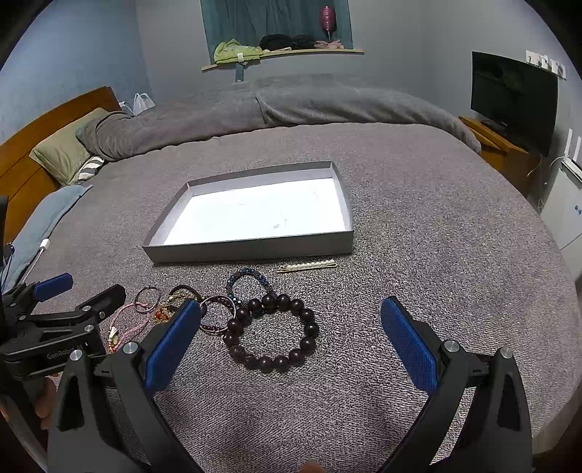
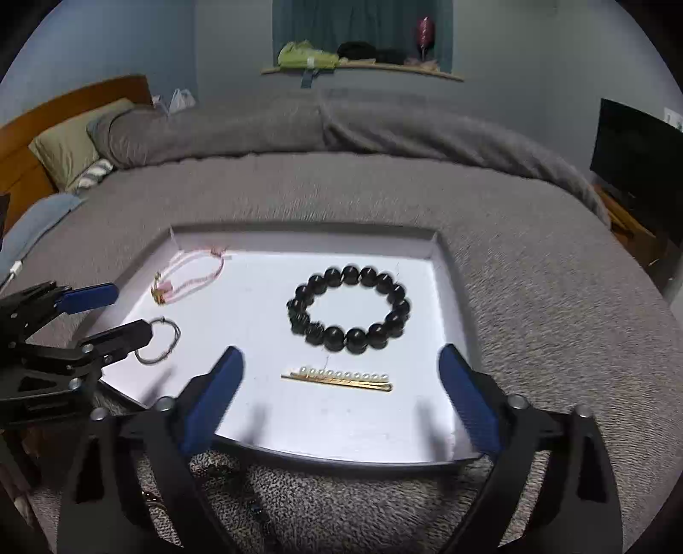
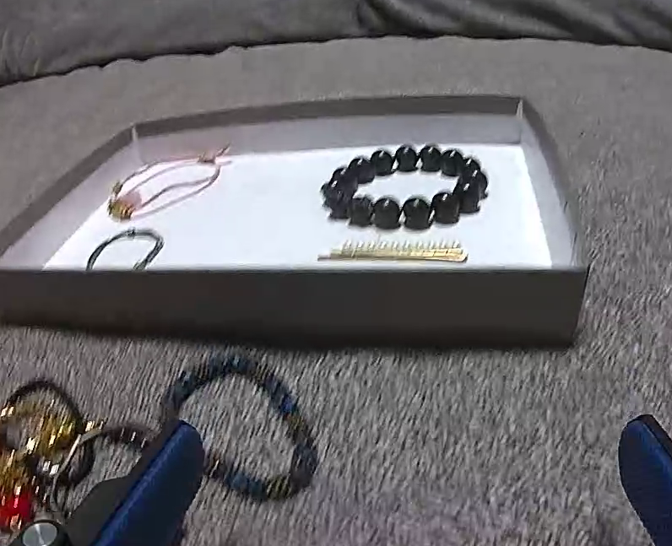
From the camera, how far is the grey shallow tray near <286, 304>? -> 19.1 centimetres
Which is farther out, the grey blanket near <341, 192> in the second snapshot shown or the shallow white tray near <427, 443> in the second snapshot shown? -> the grey blanket
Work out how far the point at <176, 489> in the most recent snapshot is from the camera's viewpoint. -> 9.9 centimetres
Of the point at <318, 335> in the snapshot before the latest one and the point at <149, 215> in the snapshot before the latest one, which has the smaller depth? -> the point at <318, 335> in the snapshot before the latest one
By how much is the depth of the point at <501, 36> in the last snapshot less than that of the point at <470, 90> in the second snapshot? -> 86.5 centimetres
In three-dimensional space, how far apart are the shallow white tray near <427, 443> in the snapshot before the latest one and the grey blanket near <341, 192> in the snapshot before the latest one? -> 33.9 centimetres
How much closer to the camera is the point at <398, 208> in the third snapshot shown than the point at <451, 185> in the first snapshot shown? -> 7.9 centimetres
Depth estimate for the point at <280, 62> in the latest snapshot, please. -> 61.0 centimetres
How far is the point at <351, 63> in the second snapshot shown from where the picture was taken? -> 152.0 centimetres
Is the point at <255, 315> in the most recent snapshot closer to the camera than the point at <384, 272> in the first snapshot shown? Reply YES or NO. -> YES
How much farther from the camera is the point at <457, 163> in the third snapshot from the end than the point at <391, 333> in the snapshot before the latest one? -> 22.9 centimetres
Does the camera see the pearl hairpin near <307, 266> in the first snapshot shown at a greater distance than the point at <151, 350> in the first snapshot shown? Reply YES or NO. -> YES
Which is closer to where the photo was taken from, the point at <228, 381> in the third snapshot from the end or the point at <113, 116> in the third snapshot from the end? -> the point at <228, 381> in the third snapshot from the end
